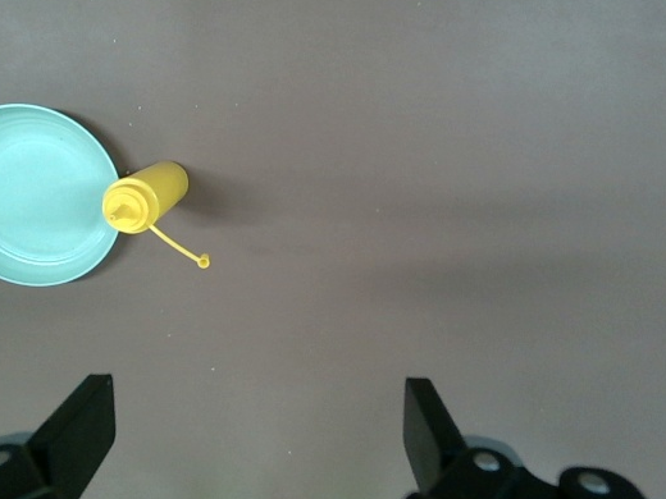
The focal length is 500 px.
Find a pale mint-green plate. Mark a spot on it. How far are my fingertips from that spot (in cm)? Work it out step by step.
Where the fingertips would meet: at (264, 388), depth ≈ 16.4 cm
Pale mint-green plate: at (24, 174), depth ≈ 53.9 cm
Ahead = object depth - fingertip depth = 53.9 - 16.4 = 37.5 cm
Right of the fingertips ≈ -28.7 cm
Down from the fingertips ≈ -9.6 cm
Straight-line distance = sqrt(ahead^2 + right^2 + down^2) = sqrt(37.5^2 + (-28.7)^2 + (-9.6)^2) = 48.2 cm
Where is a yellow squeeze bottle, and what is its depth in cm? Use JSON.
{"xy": [135, 200], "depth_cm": 39.9}
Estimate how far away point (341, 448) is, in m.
0.630
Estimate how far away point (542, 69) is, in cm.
53.1
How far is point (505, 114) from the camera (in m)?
0.540
